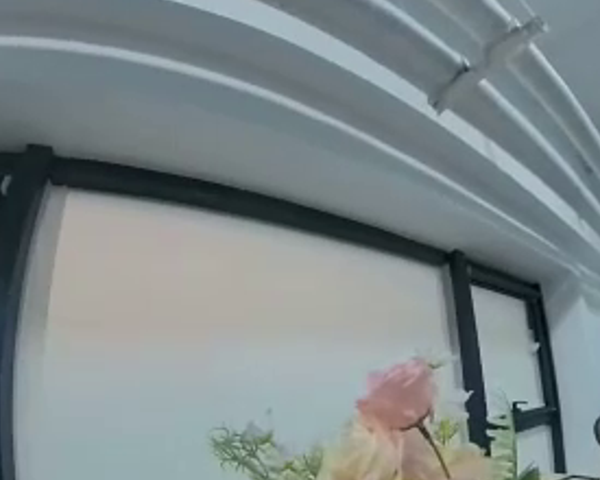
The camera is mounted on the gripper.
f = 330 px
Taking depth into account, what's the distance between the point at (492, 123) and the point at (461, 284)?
76.8 cm

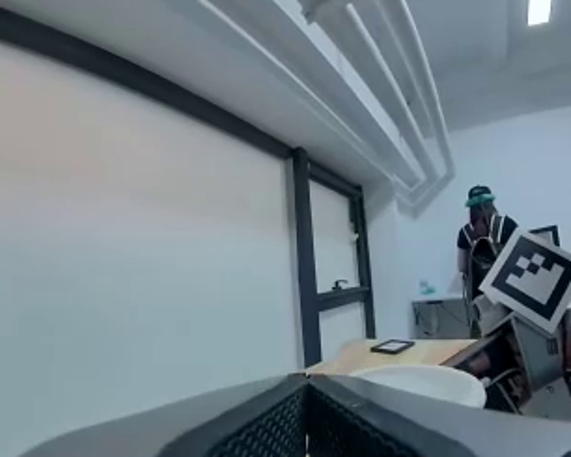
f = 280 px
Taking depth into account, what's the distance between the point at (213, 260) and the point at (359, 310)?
144.8 cm

